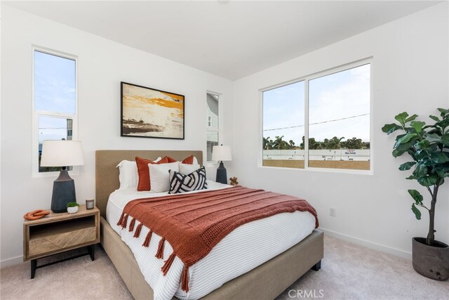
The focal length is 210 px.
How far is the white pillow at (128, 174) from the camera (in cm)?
275.2
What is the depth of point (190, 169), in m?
2.726
